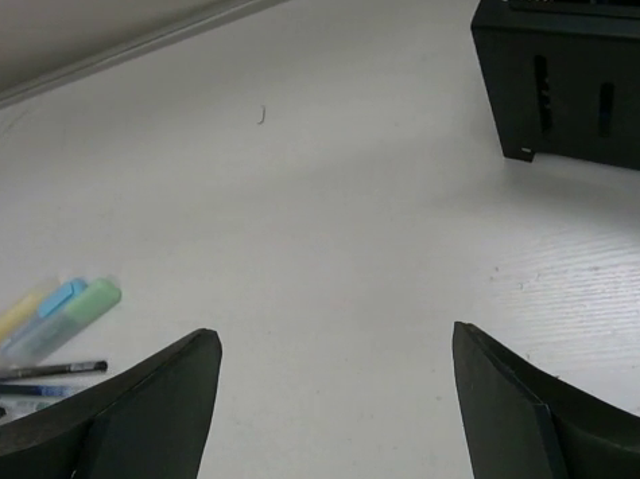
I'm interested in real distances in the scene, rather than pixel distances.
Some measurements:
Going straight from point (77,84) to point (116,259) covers 238 mm.
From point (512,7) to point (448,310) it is 180 mm.
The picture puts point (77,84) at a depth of 606 mm.
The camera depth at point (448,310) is 339 mm.
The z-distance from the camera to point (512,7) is 242 mm.
